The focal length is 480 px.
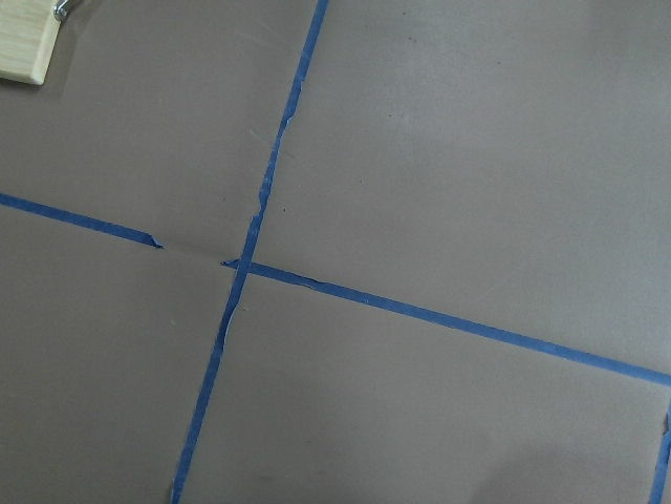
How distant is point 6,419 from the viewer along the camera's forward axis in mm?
413

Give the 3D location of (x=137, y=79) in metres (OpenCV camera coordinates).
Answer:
(-0.182, -0.156, 0.442)

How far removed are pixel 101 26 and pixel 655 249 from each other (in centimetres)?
54.7

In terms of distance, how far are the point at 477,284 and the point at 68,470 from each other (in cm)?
38.8

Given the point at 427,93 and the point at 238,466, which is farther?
the point at 427,93

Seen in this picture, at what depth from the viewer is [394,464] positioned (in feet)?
1.37

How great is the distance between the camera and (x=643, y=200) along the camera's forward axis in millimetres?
442

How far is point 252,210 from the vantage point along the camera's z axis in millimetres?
434

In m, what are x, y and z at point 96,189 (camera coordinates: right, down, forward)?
(-0.214, -0.054, 0.433)

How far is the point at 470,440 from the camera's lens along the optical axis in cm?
42.1

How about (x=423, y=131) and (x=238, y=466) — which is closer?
(x=238, y=466)

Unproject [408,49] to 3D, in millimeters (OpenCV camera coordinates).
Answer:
(66, -186, 450)

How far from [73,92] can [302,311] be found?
0.942 feet

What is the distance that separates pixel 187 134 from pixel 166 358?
0.654ft

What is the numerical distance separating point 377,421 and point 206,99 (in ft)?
1.07

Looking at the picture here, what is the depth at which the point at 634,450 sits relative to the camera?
0.42m

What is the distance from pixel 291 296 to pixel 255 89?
0.19 meters

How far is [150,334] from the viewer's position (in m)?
0.42

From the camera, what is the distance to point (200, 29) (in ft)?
1.47

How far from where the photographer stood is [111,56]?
17.47 inches
